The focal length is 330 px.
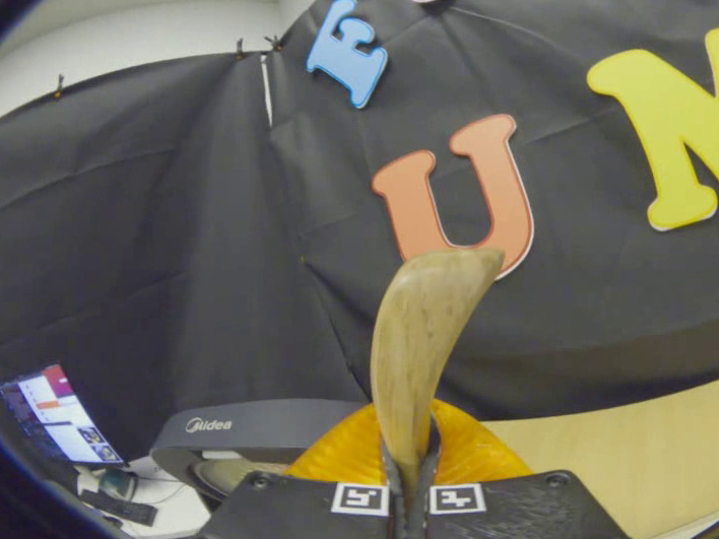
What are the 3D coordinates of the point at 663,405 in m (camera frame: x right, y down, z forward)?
(0.521, 0.276, 0.351)

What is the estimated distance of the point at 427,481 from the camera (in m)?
0.076

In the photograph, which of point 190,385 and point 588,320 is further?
point 190,385

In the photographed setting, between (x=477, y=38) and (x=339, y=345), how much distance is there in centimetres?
98.8

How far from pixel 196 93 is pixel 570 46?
3.438 feet

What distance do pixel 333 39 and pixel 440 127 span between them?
0.479 m

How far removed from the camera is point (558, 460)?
1.307ft

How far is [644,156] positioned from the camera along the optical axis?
0.349m

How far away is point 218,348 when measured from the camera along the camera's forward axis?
85.2 centimetres

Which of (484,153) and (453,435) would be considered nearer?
(453,435)

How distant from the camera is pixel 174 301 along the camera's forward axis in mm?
816

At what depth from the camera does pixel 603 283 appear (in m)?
0.458

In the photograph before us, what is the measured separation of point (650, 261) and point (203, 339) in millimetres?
1034

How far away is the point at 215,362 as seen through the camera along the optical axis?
33.13 inches

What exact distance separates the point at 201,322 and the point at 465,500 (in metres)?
0.913

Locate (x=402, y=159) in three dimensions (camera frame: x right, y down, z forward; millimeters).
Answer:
(89, -272, 689)

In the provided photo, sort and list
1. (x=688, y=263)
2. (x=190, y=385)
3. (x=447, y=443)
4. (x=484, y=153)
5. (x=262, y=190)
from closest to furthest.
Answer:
(x=447, y=443) < (x=688, y=263) < (x=484, y=153) < (x=190, y=385) < (x=262, y=190)

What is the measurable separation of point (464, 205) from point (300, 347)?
25.61 inches

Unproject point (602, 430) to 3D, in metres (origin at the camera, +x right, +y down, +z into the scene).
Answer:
(0.414, 0.326, 0.403)

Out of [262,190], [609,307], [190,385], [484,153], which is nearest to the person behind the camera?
[609,307]

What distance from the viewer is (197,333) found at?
2.733 ft

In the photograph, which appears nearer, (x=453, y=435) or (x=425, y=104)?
(x=453, y=435)

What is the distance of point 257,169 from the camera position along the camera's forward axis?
3.167 ft
